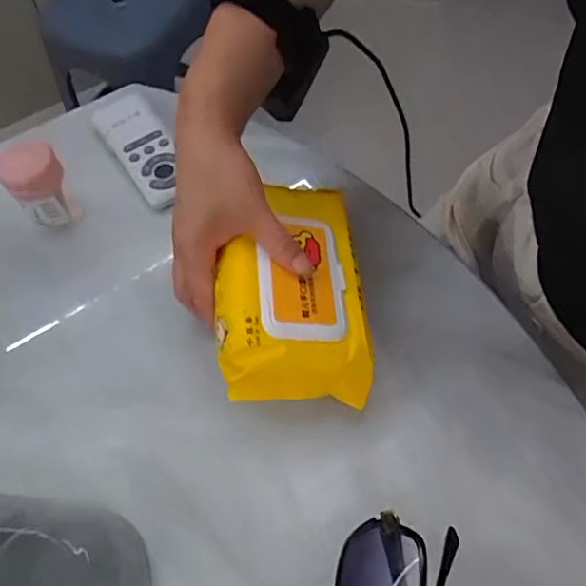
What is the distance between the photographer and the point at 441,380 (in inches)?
16.43

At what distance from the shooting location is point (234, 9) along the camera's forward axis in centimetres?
36.2

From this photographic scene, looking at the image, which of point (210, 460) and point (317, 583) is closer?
point (317, 583)

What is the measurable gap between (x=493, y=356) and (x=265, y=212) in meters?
0.206

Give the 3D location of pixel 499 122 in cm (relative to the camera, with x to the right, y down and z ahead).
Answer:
(23.4, -19.3, 62.4)

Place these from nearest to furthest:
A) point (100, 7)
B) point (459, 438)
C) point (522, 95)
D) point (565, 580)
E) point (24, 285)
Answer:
point (565, 580)
point (459, 438)
point (24, 285)
point (522, 95)
point (100, 7)

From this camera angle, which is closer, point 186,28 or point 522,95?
point 522,95

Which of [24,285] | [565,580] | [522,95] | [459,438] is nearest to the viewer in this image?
[565,580]

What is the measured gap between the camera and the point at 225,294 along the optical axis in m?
0.375

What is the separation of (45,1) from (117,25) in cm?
23.1

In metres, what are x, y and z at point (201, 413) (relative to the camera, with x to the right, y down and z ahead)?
(-0.070, 0.091, 0.418)

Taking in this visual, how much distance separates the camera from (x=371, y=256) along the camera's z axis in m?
0.479

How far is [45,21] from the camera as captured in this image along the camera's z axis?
1172 millimetres

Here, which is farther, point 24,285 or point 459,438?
point 24,285

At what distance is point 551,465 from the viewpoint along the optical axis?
0.389 meters

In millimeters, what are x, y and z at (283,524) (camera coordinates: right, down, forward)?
(-7, 160, 381)

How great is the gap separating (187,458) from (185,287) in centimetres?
12.5

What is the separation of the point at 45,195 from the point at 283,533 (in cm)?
32.4

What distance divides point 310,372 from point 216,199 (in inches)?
5.13

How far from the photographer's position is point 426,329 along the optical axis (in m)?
0.430

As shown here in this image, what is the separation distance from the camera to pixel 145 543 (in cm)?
37.5

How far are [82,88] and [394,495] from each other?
5.664 ft

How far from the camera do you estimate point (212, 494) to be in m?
0.392
